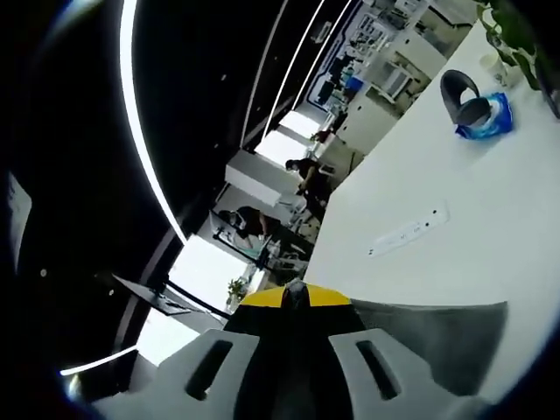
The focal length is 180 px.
Which one is more distant from the lens: the spot at (309, 113) or the spot at (233, 231)? Answer: the spot at (309, 113)
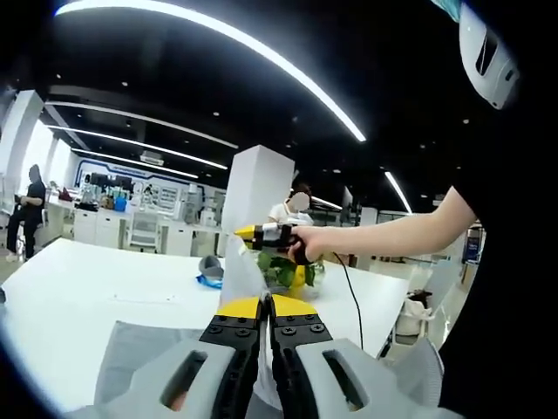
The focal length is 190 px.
Which one is more distant from the lens: the spot at (282, 166) or the spot at (229, 118)? Answer: the spot at (282, 166)
